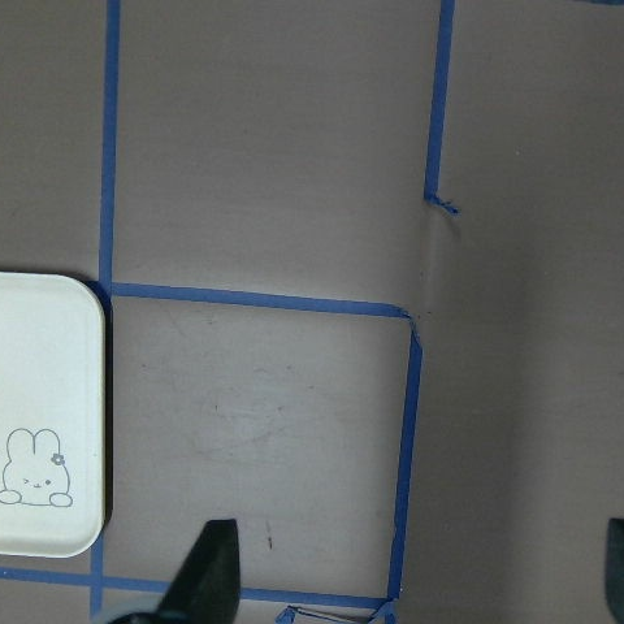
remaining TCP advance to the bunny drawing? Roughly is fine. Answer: Roughly 0.30m ahead of the tips.
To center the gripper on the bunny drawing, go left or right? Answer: Hmm, left.
